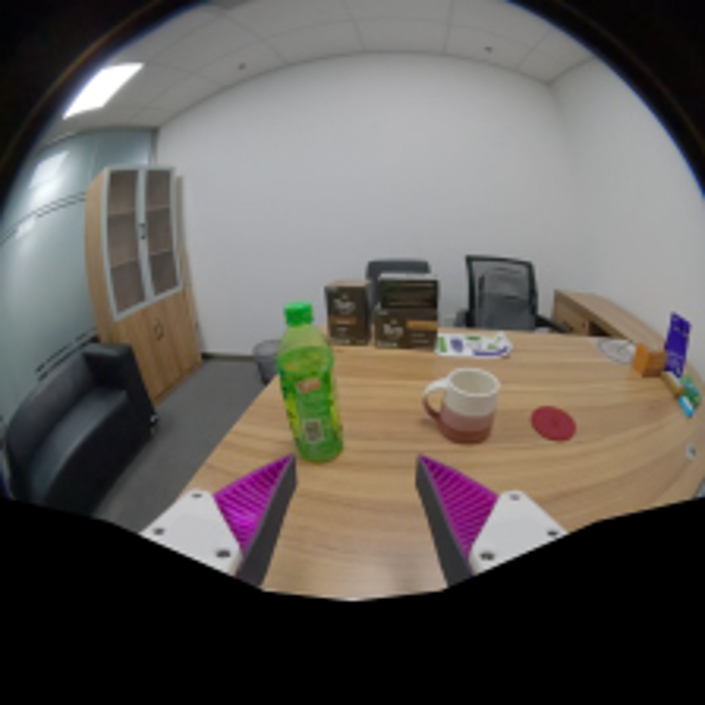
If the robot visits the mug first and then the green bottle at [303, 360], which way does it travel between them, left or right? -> left
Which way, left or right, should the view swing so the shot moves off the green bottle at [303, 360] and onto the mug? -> right
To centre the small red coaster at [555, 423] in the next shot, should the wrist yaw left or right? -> right
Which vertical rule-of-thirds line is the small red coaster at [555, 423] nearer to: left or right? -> right
